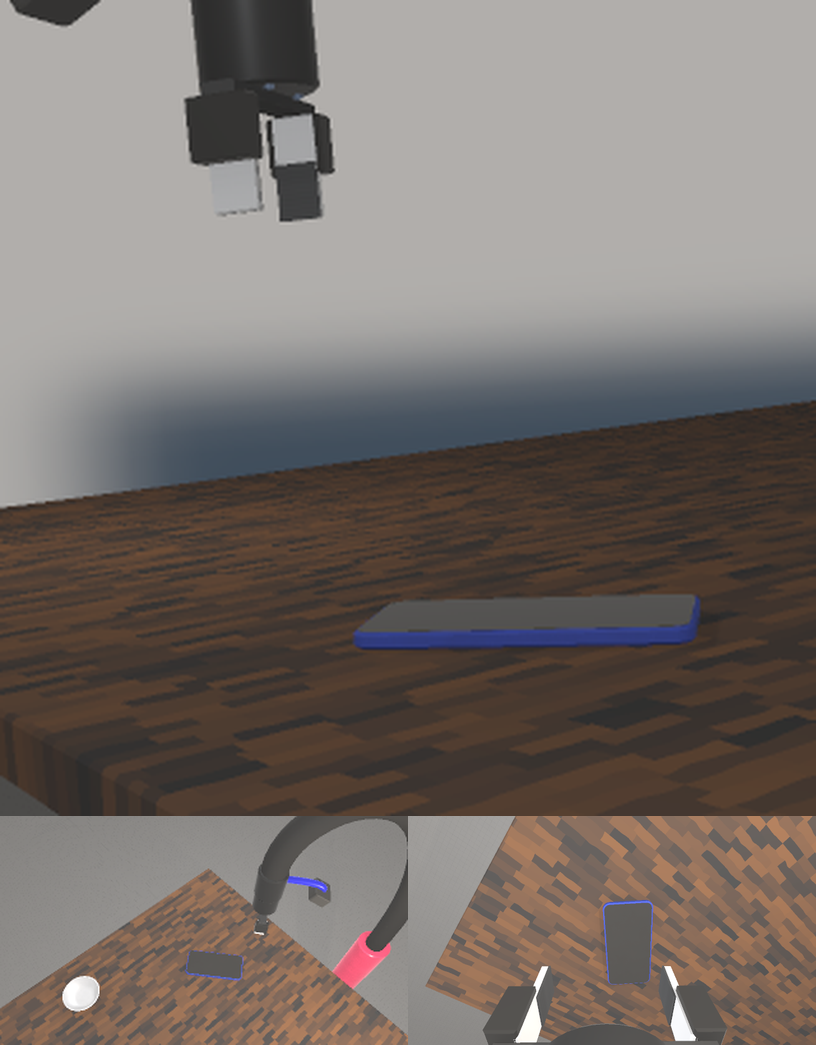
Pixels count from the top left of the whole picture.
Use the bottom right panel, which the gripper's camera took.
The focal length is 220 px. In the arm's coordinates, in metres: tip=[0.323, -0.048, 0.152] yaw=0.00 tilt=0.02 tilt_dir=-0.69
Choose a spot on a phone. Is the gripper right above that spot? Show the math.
Phone: pixel (628, 940)
Where the gripper would land: (604, 887)
Error right in the image ≈ 0.038 m
Error up in the image ≈ -0.087 m
Image right, in the arm's axes = (cos(yaw), sin(yaw)) = (cos(0.00), sin(0.00)) = (1.000, 0.000)
Image up, in the arm's axes = (-sin(yaw), cos(yaw)) = (0.000, 1.000)
Move = error right * image right + error up * image up = 0.038 * (1.000, 0.000) + (-0.087) * (0.000, 1.000) = (0.038, -0.087) m
Target = tip + move = (0.323, -0.048) + (0.038, -0.087) = (0.361, -0.135) m
Length of the move = sqrt(0.038^2 + (-0.087)^2) = 0.095 m
Lined up (within 0.02 m)? 0.095 >= 0.02, so no
